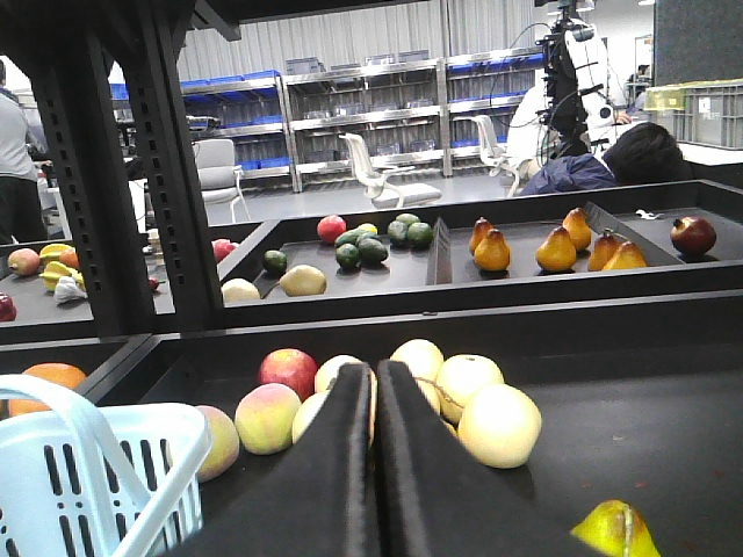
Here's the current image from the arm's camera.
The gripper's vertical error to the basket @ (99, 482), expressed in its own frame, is 15.1 cm down.
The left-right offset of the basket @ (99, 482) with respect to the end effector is 14.4 cm to the left.
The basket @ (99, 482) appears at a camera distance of 31.1 cm.
